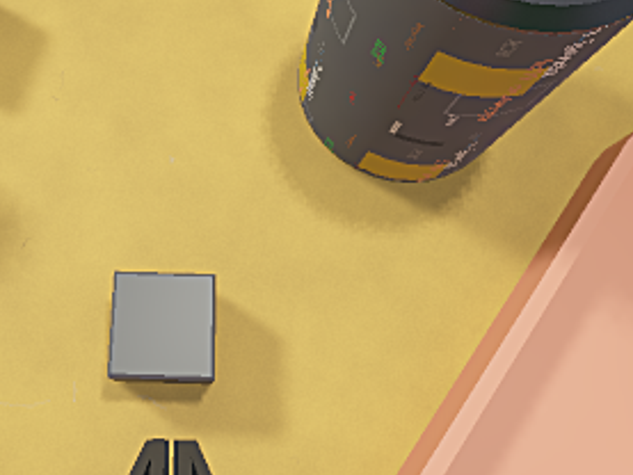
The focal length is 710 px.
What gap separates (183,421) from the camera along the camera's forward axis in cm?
22.5

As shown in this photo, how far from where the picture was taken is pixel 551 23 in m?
0.15

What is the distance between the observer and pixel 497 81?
0.582ft

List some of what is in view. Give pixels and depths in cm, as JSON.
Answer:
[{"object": "tray", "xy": [625, 393], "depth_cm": 25.0}, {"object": "cube", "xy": [163, 327], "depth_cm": 20.1}]

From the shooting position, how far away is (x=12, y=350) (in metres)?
0.22

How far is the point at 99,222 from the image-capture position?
9.22 inches
